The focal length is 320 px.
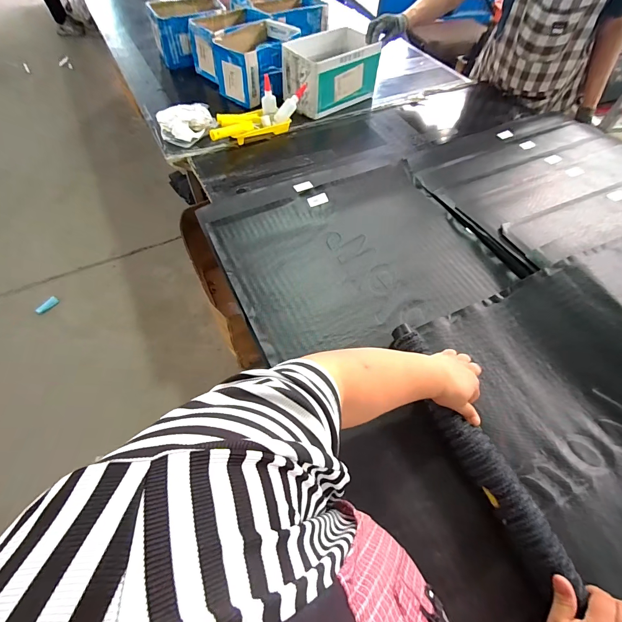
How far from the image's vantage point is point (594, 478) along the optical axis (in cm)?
52.2

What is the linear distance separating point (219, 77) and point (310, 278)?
89.6 cm

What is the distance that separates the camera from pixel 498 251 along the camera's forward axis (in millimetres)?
762

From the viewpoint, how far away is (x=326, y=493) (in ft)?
0.87

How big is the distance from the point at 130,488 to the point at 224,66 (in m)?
1.27

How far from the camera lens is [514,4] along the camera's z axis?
1.11m

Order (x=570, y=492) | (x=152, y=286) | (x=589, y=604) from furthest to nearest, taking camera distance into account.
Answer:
(x=152, y=286), (x=570, y=492), (x=589, y=604)

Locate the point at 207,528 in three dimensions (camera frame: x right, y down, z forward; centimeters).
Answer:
(-4.5, 9.4, 13.9)

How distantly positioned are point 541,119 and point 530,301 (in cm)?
91.0

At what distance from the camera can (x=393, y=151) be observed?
1042 millimetres

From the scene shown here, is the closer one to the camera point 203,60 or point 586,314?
point 586,314

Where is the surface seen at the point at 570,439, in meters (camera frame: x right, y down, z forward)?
(0.444, 0.221, 0.552)

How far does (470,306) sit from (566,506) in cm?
36.4

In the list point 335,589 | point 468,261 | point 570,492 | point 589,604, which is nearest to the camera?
point 335,589

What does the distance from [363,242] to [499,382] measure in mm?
414

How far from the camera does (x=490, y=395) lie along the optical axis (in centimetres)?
58.5

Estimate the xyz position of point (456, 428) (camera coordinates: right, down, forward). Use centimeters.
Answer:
(23.0, 18.7, 51.0)

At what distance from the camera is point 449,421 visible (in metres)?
0.53

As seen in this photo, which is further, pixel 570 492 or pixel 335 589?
pixel 570 492

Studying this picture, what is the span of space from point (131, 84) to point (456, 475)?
4.860 ft

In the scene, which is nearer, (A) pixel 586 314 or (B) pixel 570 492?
(B) pixel 570 492

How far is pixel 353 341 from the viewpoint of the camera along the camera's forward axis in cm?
63.1

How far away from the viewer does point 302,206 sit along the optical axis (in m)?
0.81
